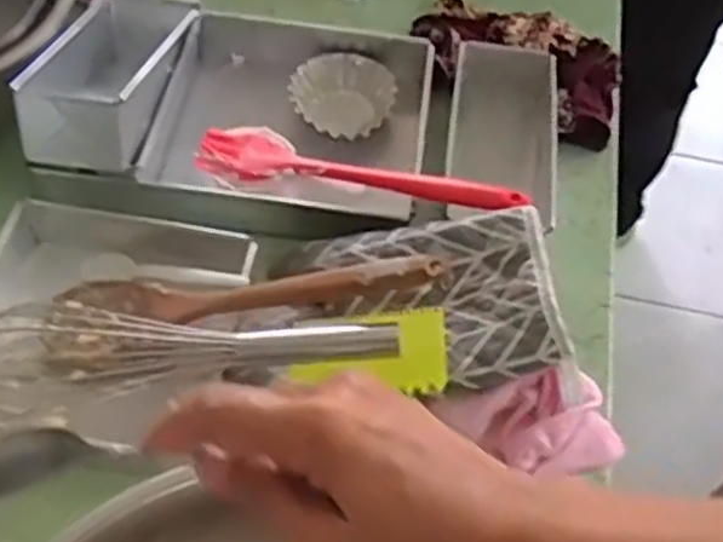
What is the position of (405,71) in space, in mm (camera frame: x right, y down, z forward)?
(39, -180, 792)

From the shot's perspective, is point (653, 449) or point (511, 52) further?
point (653, 449)

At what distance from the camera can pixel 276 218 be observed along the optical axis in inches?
27.22

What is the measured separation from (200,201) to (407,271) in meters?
0.207

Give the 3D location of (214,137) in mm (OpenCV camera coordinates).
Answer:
(-119, -108, 708)

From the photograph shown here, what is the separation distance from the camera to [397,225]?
671 mm

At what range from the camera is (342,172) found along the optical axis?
0.691 meters

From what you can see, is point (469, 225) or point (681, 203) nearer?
point (469, 225)

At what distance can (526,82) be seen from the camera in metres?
0.783

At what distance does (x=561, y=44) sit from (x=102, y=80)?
1.373ft

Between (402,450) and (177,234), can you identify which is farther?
(177,234)

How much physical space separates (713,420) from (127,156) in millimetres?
1095

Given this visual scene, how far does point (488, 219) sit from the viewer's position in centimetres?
63.8

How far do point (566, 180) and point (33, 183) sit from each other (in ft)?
1.461

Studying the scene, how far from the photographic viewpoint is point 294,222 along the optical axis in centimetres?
69.0

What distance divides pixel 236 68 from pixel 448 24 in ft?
0.692

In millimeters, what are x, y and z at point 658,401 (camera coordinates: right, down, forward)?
(476, 209, 1414)

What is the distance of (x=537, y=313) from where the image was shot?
58.8 centimetres

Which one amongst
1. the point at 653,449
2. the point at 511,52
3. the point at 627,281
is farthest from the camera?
the point at 627,281

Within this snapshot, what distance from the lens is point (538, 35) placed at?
31.65 inches

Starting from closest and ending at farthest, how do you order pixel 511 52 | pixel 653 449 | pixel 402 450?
pixel 402 450
pixel 511 52
pixel 653 449

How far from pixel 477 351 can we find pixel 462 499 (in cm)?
30.8

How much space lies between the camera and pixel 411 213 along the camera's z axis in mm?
675
